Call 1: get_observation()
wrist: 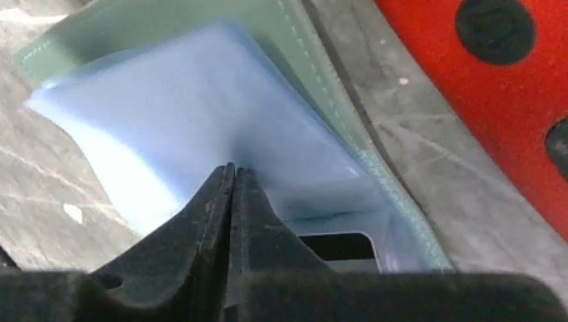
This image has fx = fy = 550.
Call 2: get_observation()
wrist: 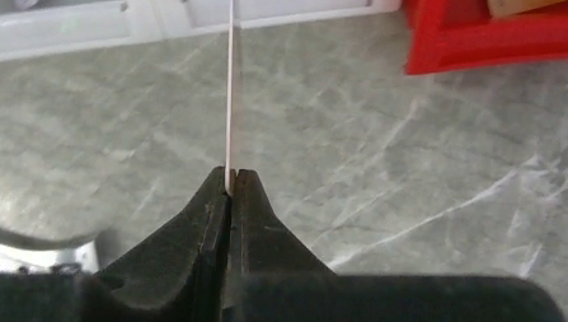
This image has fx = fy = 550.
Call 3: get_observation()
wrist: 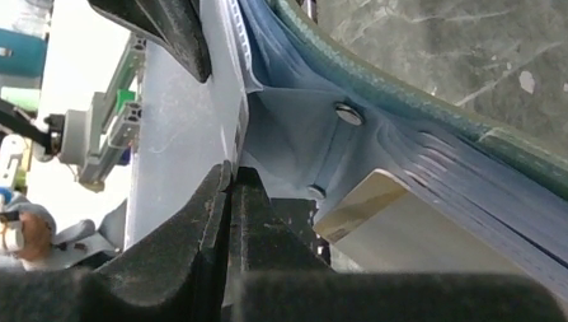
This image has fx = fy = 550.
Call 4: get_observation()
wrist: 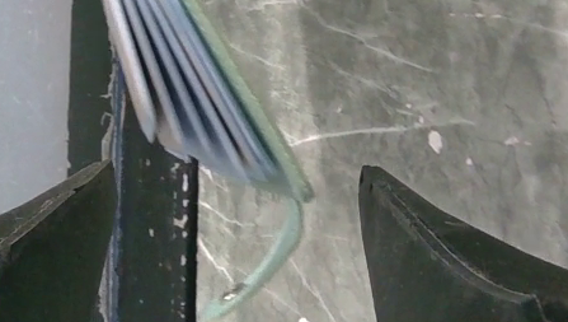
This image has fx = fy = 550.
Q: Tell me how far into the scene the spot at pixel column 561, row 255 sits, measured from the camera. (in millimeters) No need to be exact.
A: It's roughly 199 millimeters from the lens.
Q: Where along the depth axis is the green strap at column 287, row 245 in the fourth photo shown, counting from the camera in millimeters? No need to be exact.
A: Depth: 269 millimeters.
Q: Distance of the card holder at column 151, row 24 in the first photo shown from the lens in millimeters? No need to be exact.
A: It's roughly 147 millimeters from the lens.
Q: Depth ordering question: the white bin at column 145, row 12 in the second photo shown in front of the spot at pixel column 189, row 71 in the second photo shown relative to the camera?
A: Yes.
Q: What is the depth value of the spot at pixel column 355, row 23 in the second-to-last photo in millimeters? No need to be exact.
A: That's 292 millimeters.
